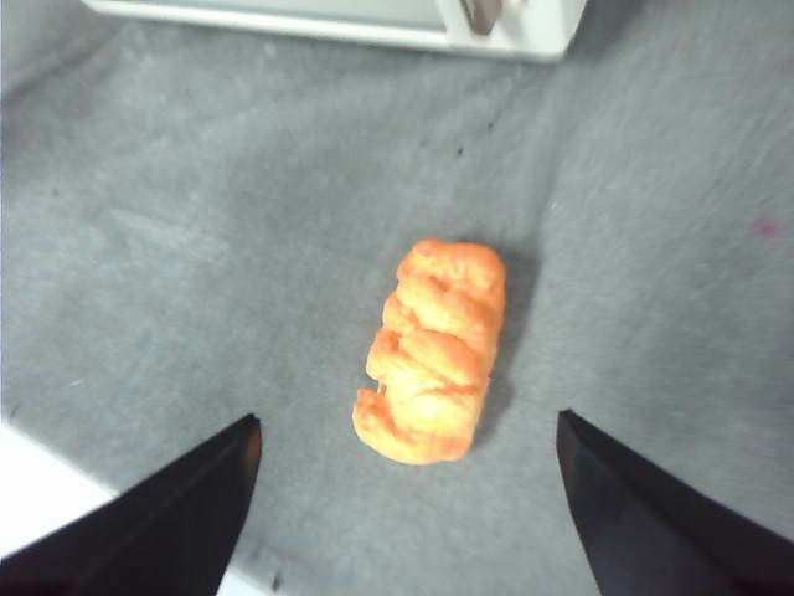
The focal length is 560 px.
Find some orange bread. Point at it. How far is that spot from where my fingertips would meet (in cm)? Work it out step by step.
Where the fingertips would meet: at (411, 430), depth ≈ 12.3 cm
Orange bread: at (431, 359), depth ≈ 25.0 cm
Ahead = object depth - fingertip depth = 25.0 - 12.3 = 12.7 cm
Right of the fingertips ≈ 1.0 cm
Down from the fingertips ≈ -0.1 cm
Straight-line distance = √(ahead² + right² + down²) = √(12.7² + 1.0² + (-0.1)²) = 12.7 cm
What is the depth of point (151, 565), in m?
0.080
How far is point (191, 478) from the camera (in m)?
0.092
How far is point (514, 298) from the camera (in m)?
0.289
